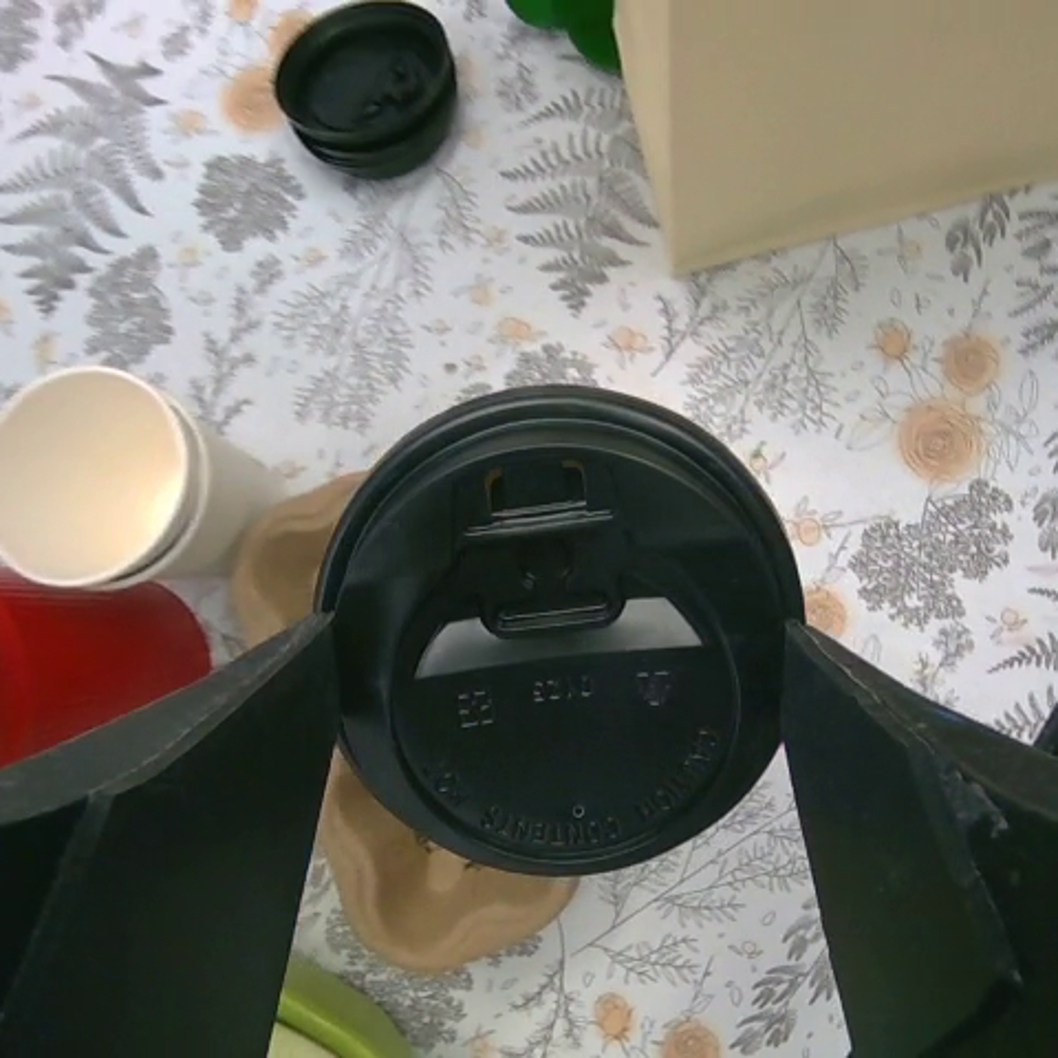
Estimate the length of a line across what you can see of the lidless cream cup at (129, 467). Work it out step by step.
Real span ≈ 8.5 cm
Opposite edges: (46, 582), (177, 403)
Apparent span = sqrt((177 - 46)^2 + (582 - 403)^2) = 222 px
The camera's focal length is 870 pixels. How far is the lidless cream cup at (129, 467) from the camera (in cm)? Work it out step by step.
Distance = focal length * real span / apparent span = 870 * 8.5 / 222 = 33.3 cm
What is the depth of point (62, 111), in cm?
49.5
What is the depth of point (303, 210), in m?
0.471
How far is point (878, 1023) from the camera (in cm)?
10.1
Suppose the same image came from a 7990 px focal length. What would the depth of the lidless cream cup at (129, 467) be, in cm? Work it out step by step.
Distance = focal length * real span / apparent span = 7990 * 8.5 / 222 = 305.9 cm
